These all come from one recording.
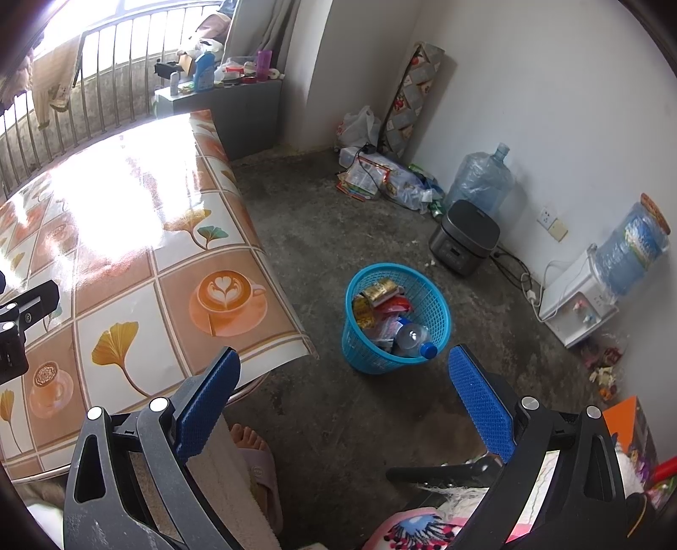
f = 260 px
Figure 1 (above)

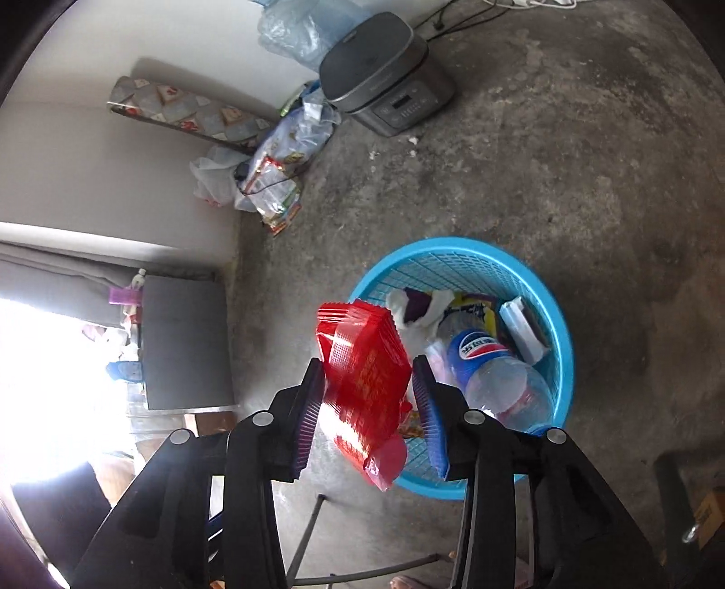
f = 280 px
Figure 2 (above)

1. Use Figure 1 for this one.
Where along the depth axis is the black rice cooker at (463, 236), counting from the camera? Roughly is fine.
approx. 86 cm
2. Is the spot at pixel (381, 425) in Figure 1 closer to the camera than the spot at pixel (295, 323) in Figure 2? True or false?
true
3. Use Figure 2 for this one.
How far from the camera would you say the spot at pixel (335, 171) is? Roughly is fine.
approx. 71 cm
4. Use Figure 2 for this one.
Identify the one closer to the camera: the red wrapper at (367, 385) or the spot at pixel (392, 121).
the red wrapper at (367, 385)
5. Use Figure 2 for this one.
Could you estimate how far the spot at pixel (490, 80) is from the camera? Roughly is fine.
approx. 42 cm
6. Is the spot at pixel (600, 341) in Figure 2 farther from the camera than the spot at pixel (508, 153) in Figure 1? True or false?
false
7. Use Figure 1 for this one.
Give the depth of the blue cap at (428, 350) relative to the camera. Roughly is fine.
approx. 45 cm
